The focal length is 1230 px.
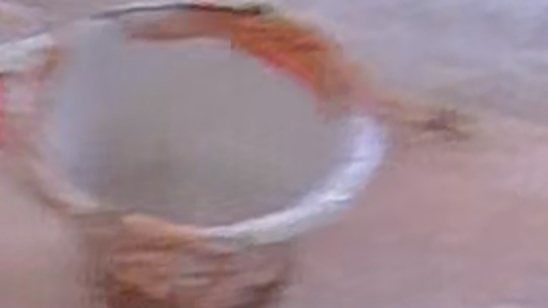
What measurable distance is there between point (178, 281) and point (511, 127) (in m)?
0.427

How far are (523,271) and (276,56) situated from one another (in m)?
0.266

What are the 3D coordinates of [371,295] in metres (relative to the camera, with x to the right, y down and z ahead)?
(0.077, 0.111, 0.963)

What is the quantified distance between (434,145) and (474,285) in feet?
0.492

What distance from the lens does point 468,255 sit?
3.295 ft

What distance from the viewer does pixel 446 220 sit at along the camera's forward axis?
1028mm

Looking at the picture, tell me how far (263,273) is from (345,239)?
156mm

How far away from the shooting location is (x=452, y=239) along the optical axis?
3.335 feet

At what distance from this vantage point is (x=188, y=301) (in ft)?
2.815

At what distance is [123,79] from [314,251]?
0.662 ft

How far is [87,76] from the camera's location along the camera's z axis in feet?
3.026

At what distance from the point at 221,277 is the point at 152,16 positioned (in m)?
0.221

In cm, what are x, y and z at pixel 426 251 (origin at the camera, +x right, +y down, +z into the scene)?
(12.6, 8.0, 100.4)

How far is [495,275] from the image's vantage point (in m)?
0.988

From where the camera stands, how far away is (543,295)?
978 mm

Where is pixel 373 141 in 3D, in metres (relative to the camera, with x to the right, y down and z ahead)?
(0.068, -0.009, 0.840)

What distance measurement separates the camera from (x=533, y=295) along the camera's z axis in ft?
3.200

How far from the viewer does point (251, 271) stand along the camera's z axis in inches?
33.24
